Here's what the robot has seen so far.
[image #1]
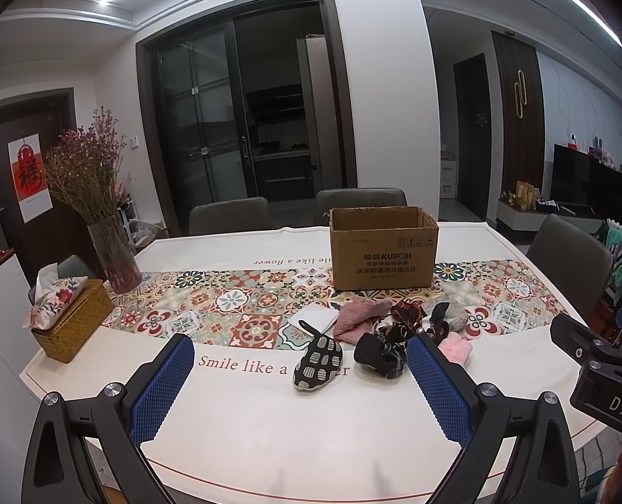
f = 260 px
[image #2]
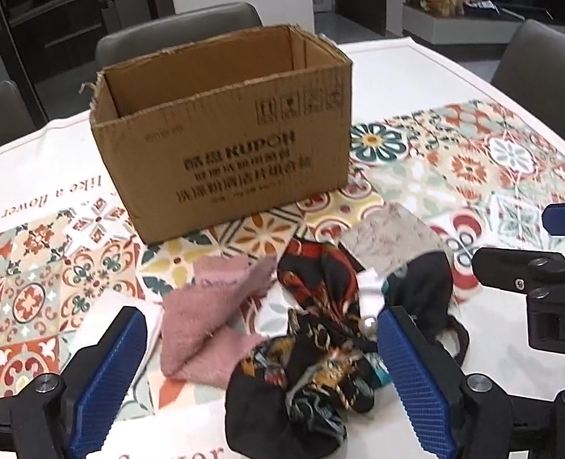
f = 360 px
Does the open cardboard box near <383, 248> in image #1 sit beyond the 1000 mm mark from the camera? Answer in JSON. {"answer": false}
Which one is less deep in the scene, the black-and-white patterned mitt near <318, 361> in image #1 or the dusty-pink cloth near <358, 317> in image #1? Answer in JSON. {"answer": "black-and-white patterned mitt"}
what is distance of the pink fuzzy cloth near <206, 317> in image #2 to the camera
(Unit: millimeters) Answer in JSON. {"answer_mm": 260}
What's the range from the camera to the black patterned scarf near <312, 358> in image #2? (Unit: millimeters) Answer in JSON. {"answer_mm": 250}
